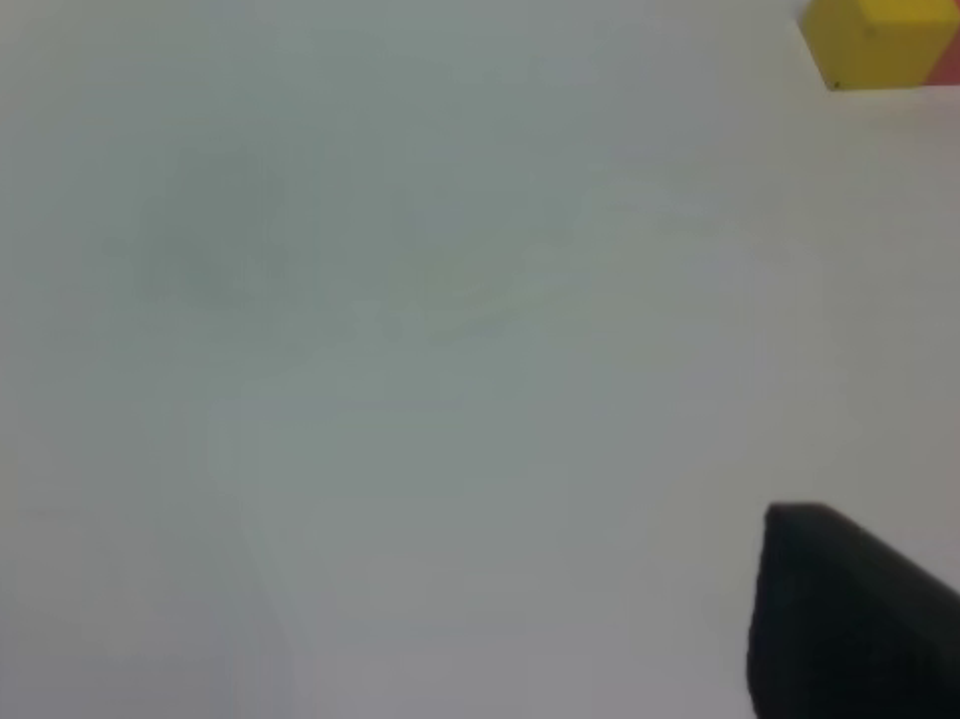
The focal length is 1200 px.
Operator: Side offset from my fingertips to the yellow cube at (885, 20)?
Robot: 19.5 cm right
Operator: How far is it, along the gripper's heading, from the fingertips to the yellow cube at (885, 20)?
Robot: approximately 33.8 cm
